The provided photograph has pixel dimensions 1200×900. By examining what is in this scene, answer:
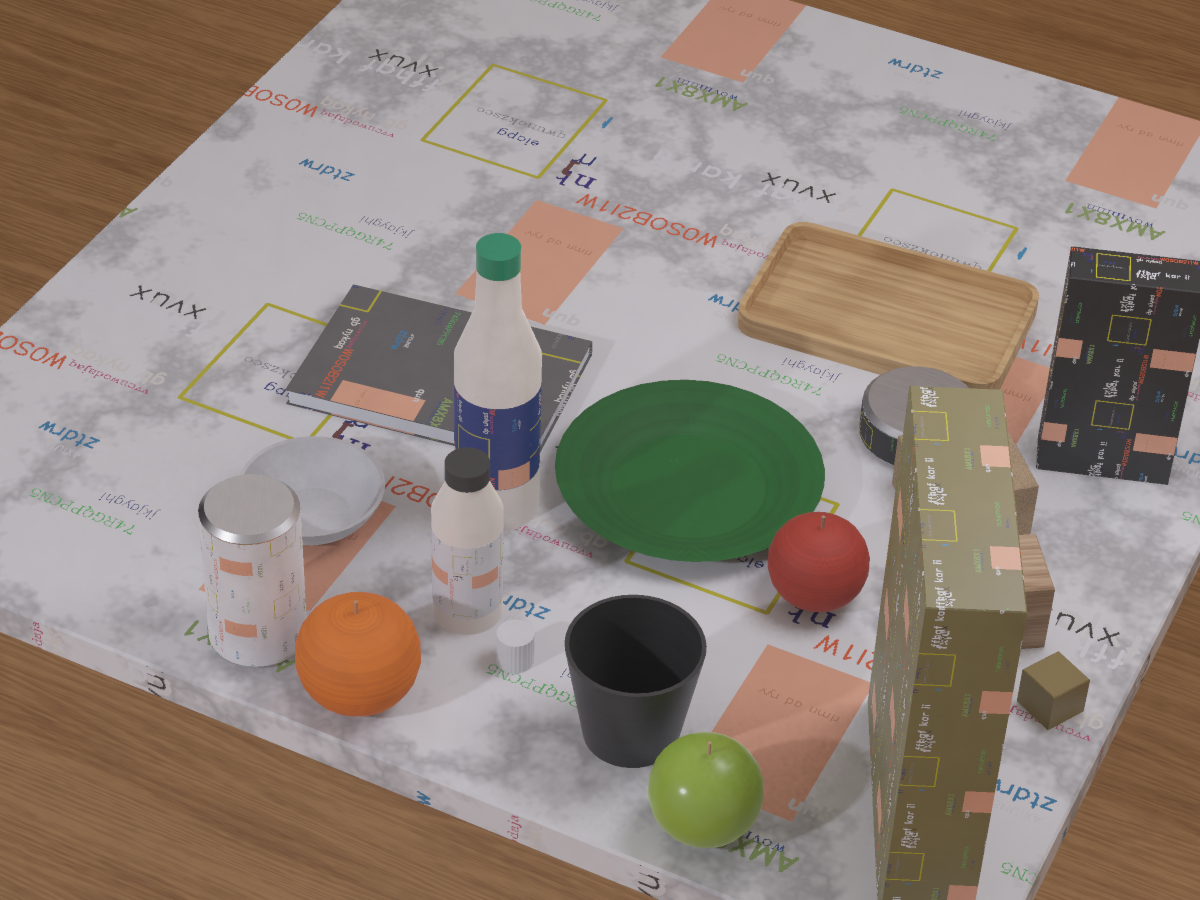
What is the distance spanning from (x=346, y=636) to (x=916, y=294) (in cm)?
61.4

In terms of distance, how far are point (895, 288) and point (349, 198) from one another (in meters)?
0.443

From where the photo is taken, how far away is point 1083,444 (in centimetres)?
208.6

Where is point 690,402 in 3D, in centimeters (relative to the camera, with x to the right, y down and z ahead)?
(6.7, -3.5, 213.1)

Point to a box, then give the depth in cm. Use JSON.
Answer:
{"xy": [1120, 365], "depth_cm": 203.3}

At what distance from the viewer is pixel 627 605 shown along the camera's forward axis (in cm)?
188.6

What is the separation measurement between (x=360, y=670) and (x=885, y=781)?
13.51 inches

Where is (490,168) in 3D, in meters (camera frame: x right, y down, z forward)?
(-0.089, -0.229, 2.362)

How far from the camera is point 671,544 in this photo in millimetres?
2025

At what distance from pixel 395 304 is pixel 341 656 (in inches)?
16.68

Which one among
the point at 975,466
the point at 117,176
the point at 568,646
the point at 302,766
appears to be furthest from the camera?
the point at 117,176

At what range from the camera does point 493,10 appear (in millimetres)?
2534

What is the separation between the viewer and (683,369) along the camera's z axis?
218.1cm

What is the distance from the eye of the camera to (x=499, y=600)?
1966 millimetres

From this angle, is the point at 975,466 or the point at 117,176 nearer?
the point at 975,466

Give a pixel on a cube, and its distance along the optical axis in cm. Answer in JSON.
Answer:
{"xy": [1053, 690], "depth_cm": 190.1}

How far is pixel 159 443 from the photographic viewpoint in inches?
82.78

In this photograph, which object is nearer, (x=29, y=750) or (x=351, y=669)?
(x=351, y=669)

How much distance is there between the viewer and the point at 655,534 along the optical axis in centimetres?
203.8
